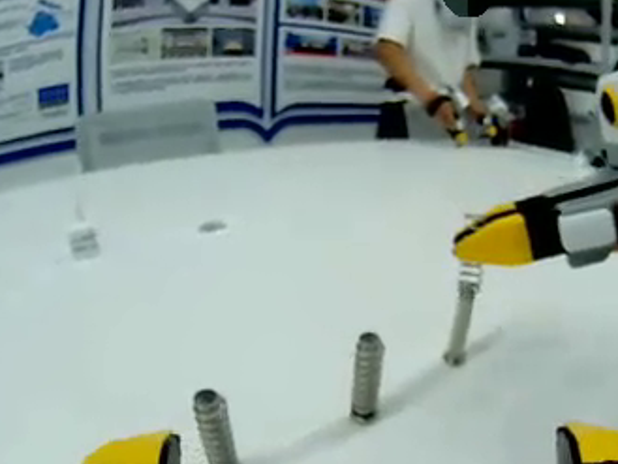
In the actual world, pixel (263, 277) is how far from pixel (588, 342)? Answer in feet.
Approximately 1.0 feet
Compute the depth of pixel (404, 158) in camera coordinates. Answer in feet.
Approximately 3.5 feet
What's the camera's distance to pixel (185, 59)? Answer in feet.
Approximately 6.5 feet
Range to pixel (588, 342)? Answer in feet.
Approximately 0.9 feet
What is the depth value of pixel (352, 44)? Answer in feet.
Approximately 8.1 feet
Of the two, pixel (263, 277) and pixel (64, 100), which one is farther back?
Pixel (64, 100)
